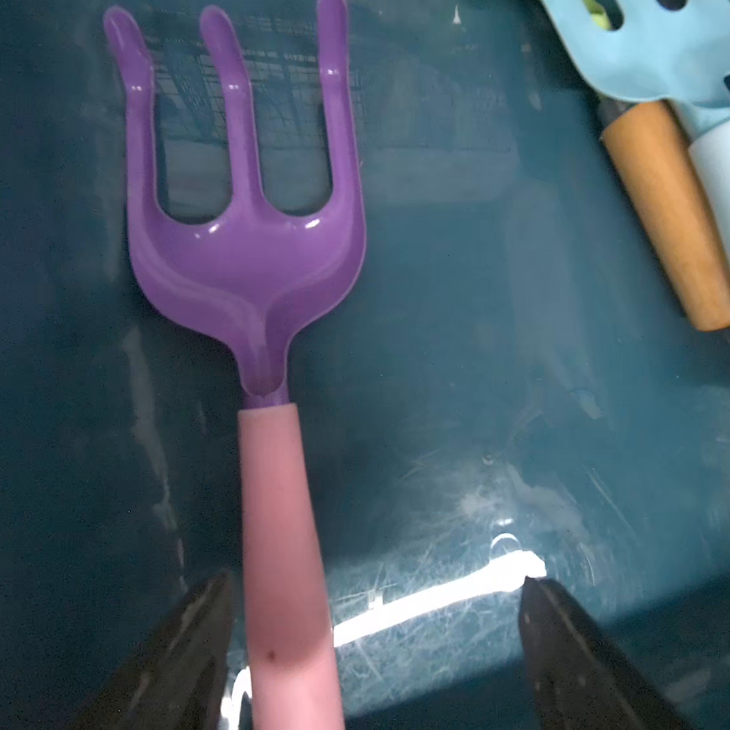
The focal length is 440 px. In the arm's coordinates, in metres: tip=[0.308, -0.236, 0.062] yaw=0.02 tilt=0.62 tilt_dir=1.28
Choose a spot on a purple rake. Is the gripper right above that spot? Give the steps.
Purple rake: at (245, 245)
Where the gripper would land: (342, 533)
Offset right in the picture ≈ -0.031 m
Offset up in the picture ≈ 0.083 m
Picture right, in the arm's axes = (cos(yaw), sin(yaw)) = (cos(0.02), sin(0.02)) = (1.000, 0.020)
Picture up, in the arm's axes = (-sin(yaw), cos(yaw)) = (-0.020, 1.000)
Move = offset right · picture right + offset up · picture up = -0.031 · (1.000, 0.020) + 0.083 · (-0.020, 1.000) = (-0.033, 0.082) m
Goal = tip + move = (0.308, -0.236) + (-0.033, 0.082) = (0.275, -0.154) m
Length of the move = √((-0.033)² + 0.082²) = 0.088 m
Lined up (within 0.02 m)? 0.088 ≥ 0.02, so no
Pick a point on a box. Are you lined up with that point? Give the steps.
Box: at (450, 327)
Where the gripper would land: (342, 533)
Offset right in the picture ≈ 0.037 m
Offset up in the picture ≈ 0.062 m
Picture right, in the arm's axes = (cos(yaw), sin(yaw)) = (cos(0.02), sin(0.02)) = (1.000, 0.020)
Picture up, in the arm's axes = (-sin(yaw), cos(yaw)) = (-0.020, 1.000)
Move = offset right · picture right + offset up · picture up = 0.037 · (1.000, 0.020) + 0.062 · (-0.020, 1.000) = (0.036, 0.063) m
Goal = tip + move = (0.308, -0.236) + (0.036, 0.063) = (0.344, -0.173) m
Length of the move = √(0.036² + 0.063²) = 0.073 m
Lined up (within 0.02 m)? 0.073 ≥ 0.02, so no
